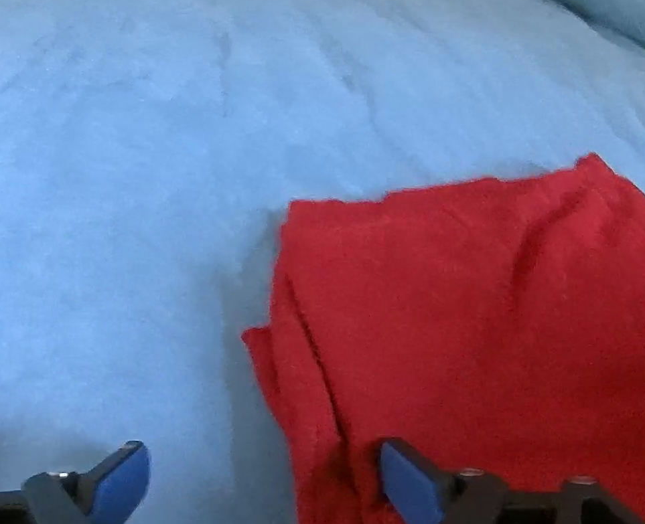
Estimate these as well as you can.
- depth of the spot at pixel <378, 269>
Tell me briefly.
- Estimated at 203 mm.
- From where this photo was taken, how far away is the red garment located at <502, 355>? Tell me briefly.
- The camera is 175 mm from the red garment located at <502, 355>.
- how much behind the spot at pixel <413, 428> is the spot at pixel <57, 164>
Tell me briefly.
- Roughly 154 mm farther from the camera.
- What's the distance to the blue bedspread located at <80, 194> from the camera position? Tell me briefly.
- The blue bedspread located at <80, 194> sits about 279 mm away.
